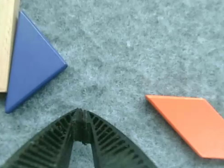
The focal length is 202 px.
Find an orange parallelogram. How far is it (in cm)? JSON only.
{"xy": [194, 123], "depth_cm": 12.4}
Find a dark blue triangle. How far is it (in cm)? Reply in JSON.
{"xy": [28, 62], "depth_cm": 12.6}
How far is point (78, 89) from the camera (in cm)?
13.4
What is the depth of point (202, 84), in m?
0.14
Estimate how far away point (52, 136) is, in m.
0.10
